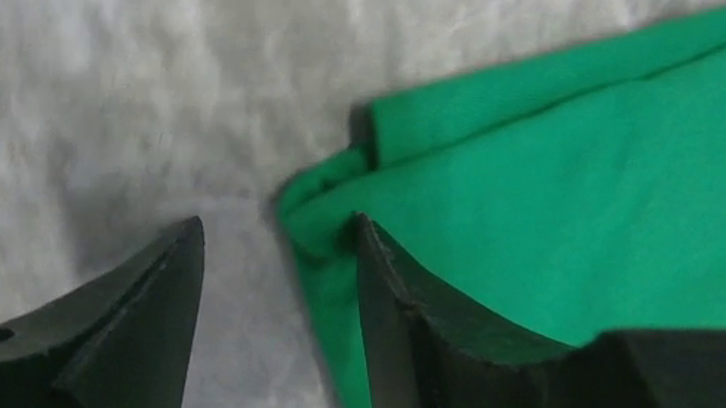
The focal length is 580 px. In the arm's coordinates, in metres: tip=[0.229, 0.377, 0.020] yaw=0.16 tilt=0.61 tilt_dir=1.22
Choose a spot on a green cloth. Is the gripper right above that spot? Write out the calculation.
Green cloth: at (575, 185)
Where the gripper would land: (277, 233)
Gap right in the picture: about 0.082 m
Gap up in the picture: about 0.007 m
Picture right, in the arm's axes = (cos(yaw), sin(yaw)) = (cos(0.16), sin(0.16)) = (0.987, 0.159)
Picture up, in the arm's axes = (-sin(yaw), cos(yaw)) = (-0.159, 0.987)
Move = gap right * picture right + gap up * picture up = 0.082 * (0.987, 0.159) + 0.007 * (-0.159, 0.987) = (0.080, 0.020) m
Target = tip + move = (0.229, 0.377) + (0.080, 0.020) = (0.309, 0.397) m
Length of the move = sqrt(0.080^2 + 0.020^2) = 0.082 m
Lined up (within 0.02 m)? 0.082 >= 0.02, so no
